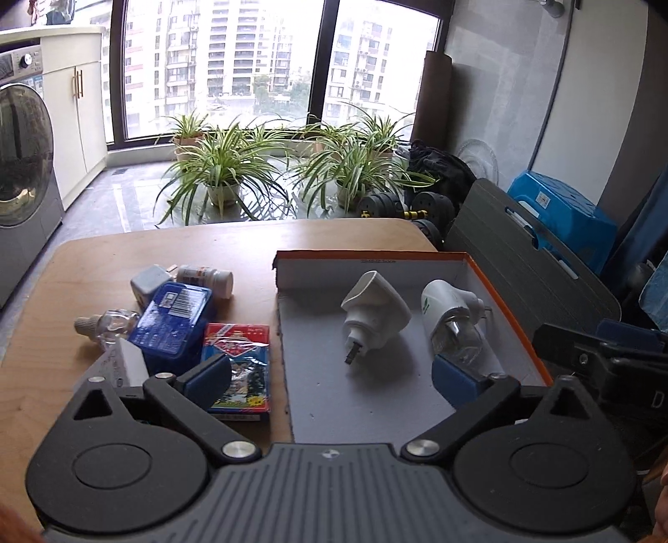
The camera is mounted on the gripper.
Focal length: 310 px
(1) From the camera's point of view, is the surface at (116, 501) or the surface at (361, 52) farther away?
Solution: the surface at (361, 52)
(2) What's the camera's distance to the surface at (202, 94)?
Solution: 141.4 cm
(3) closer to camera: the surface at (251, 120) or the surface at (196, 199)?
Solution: the surface at (196, 199)
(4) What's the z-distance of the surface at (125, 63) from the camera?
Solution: 113.4 cm
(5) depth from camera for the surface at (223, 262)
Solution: 36.2 cm
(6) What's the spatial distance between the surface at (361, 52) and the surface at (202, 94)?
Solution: 94.5 cm
